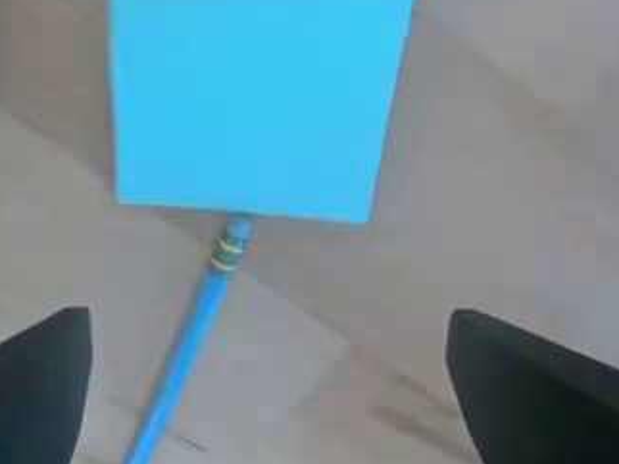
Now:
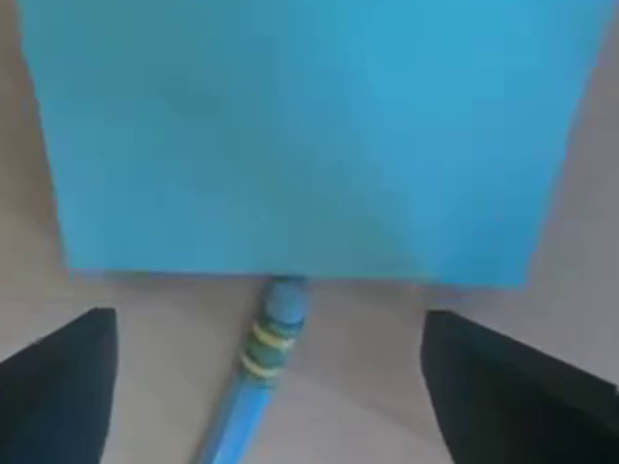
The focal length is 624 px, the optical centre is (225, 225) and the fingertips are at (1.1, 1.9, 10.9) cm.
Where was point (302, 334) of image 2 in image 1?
[247, 245]
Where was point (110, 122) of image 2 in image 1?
[154, 113]
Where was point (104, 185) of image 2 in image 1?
[147, 147]
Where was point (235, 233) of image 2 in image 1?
[213, 177]
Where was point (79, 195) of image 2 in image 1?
[133, 153]
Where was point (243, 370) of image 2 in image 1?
[212, 266]
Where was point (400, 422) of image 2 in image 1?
[303, 308]
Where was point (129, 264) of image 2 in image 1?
[153, 201]
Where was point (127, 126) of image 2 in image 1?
[162, 115]
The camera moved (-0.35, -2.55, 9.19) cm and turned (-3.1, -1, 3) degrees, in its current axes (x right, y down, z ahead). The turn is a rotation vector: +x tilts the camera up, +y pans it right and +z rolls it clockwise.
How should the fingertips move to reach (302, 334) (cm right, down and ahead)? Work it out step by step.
In image 1: (247, 245)
Lens distortion: small
Corrected for the turn = (247, 245) rotated by (3.1, 1, -3) degrees = (258, 210)
Parallax in y = 210 - 334 = -124 px
Pixels from centre = 210 - 225 = -15 px
Depth = (focal length * move down - pixels from centre * move ahead) / parallax = (624 * (-2.55) - (-15) * 9.19) / (-124) = (-1591.2 - (-137.85)) / (-124) = -1453.35 / (-124) = 11.7 cm
Right of the camera = (x - centre x) * depth / focal length = (302 - 225) * 11.7 / 624 = 1.4 cm
Down from the camera = (y - centre y) * depth / focal length = (334 - 225) * 11.7 / 624 = 2.0 cm
Offset = (right, down, depth) - fingertips = (1.4, 2.0, 11.7) - (1.1, 1.9, 10.9) = (0.3, 0.1, 0.8) cm
Between the fingers? maybe
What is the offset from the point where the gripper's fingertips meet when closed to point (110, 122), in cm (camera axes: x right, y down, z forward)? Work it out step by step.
In image 1: (154, 113)
Lens distortion: small
Corrected for the turn = (154, 113) rotated by (3.1, 1, -3) degrees = (158, 82)
Parallax in x = 158 - 110 = 48 px
Pixels from centre = 158 - 225 = -67 px
Depth = (focal length * move right - pixels from centre * move ahead) / parallax = (624 * (-0.35) - (-67) * 9.19) / 48 = (-218.4 - (-615.73)) / 48 = 397.33 / 48 = 8.3 cm
Right of the camera = (x - centre x) * depth / focal length = (110 - 225) * 8.3 / 624 = -1.5 cm
Down from the camera = (y - centre y) * depth / focal length = (122 - 225) * 8.3 / 624 = -1.4 cm
Offset = (right, down, depth) - fingertips = (-1.5, -1.4, 8.3) - (1.1, 1.9, 10.9) = (-2.6, -3.3, -2.6) cm
Between the fingers? no
